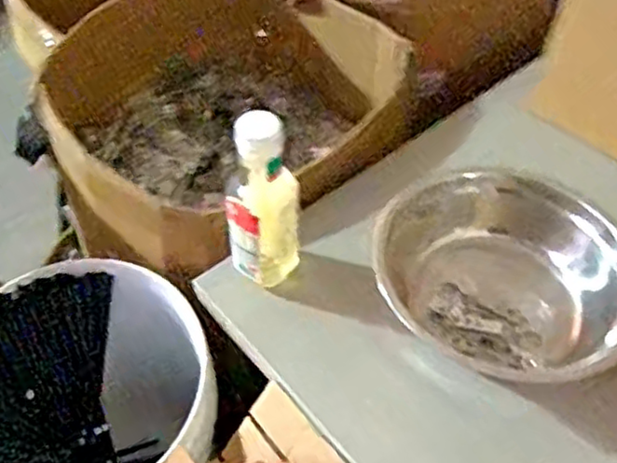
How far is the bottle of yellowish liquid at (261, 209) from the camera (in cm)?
68.8
